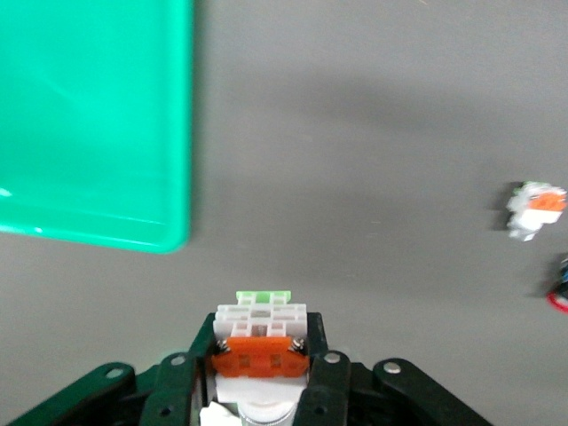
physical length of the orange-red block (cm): 3.4
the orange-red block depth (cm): 12.6
